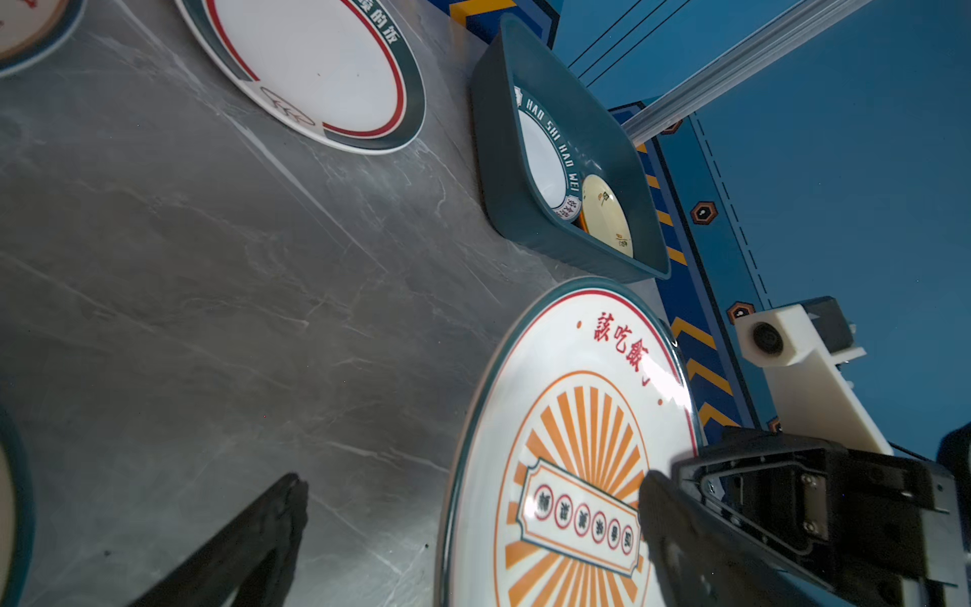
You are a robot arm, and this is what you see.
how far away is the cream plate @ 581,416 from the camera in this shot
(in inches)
5.9

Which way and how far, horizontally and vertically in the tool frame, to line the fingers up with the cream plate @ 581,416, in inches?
1.9 right, then 0.9 down

